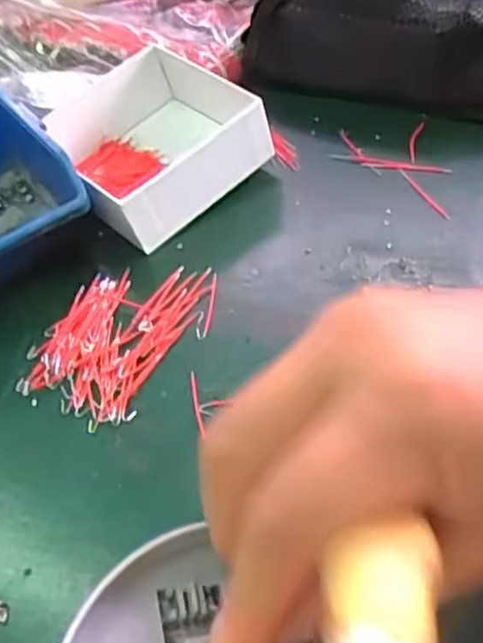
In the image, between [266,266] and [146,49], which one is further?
[146,49]

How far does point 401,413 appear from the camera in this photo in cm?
13.0

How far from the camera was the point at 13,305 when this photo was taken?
41.1cm

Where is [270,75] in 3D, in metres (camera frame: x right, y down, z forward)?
(0.024, -0.177, 0.504)

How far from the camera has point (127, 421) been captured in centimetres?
33.5

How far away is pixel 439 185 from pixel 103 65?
0.261 metres

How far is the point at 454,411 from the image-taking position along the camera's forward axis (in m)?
0.129

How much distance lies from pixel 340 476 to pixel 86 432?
22.8 cm

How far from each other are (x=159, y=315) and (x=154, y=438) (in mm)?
82

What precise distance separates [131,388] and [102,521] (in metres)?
0.077

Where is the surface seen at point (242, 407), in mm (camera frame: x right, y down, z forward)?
(1, 22, 163)

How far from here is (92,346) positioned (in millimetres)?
371

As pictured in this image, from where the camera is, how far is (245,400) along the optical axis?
16.6 centimetres

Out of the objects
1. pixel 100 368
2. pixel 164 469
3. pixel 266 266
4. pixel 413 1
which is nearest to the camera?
pixel 164 469

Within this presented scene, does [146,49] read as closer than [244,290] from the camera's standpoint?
No

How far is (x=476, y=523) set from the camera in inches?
5.62

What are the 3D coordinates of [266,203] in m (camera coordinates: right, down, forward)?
(0.018, -0.075, 0.440)

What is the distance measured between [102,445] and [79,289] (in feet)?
0.353

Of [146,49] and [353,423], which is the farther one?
[146,49]

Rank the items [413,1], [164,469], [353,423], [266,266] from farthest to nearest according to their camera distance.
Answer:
[413,1]
[266,266]
[164,469]
[353,423]

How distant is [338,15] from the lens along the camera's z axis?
1.531 ft

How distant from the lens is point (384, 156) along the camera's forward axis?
1.452 feet

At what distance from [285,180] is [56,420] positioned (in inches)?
8.58
